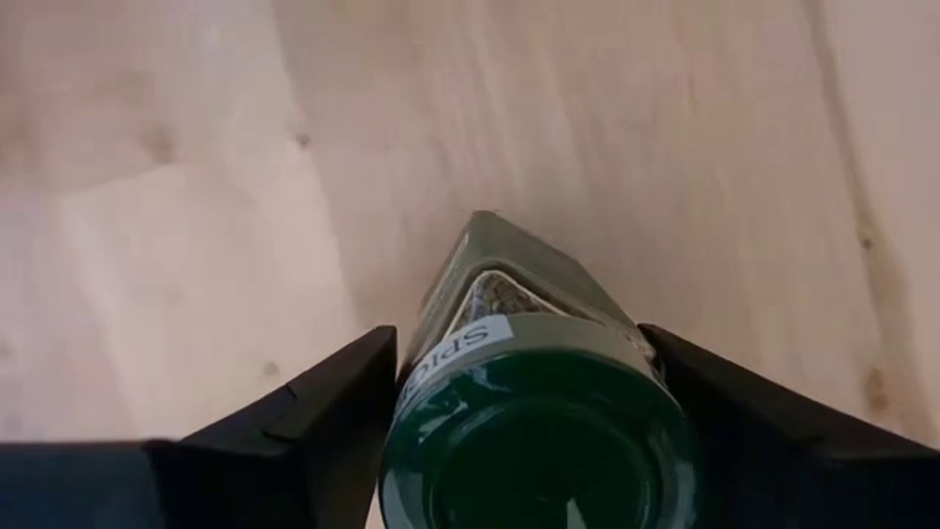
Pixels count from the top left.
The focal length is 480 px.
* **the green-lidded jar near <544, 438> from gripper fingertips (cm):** 4.7
